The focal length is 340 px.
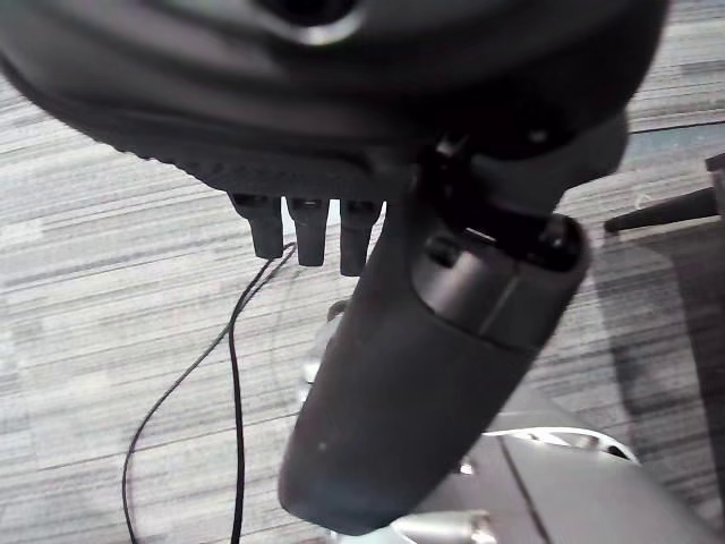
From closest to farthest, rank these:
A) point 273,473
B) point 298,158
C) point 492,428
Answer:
point 298,158
point 492,428
point 273,473

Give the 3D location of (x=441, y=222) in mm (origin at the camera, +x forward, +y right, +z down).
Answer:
(60, 14, -11)

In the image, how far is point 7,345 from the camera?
60.6cm

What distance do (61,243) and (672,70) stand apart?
3.886 ft

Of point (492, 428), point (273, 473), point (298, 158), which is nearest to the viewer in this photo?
point (298, 158)

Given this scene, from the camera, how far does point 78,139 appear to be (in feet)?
2.04

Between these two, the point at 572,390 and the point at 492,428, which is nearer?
the point at 492,428

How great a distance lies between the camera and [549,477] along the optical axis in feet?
0.37

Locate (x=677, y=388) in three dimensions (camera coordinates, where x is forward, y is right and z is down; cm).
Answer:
(61.9, 57.4, 19.3)

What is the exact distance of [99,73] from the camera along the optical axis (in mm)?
42

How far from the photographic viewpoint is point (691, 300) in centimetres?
62.4

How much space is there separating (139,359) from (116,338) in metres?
0.06

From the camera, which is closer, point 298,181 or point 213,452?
point 298,181

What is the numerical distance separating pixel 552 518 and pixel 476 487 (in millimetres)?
25

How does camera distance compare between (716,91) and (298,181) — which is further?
(716,91)

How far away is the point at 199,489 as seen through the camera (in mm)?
592

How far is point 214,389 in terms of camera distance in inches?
23.68

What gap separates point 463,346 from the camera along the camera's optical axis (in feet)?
0.21

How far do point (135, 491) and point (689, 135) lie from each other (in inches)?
47.28

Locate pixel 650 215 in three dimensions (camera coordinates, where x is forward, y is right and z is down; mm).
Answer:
(524, 441, -102)

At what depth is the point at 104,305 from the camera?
610mm

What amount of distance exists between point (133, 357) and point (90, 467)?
20.6 centimetres

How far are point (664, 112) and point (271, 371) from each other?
87.2 cm
